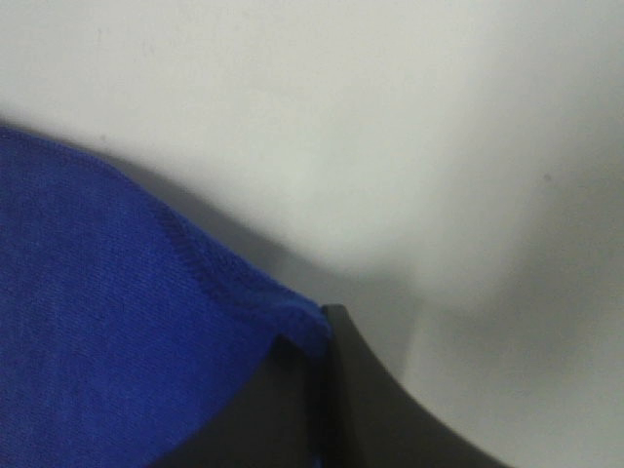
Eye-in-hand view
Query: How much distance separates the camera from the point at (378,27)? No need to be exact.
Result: 6 inches
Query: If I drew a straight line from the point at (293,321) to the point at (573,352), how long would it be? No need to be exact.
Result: 3 inches
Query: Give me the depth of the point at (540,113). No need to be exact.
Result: 5 inches
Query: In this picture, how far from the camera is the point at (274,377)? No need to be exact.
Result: 3 inches
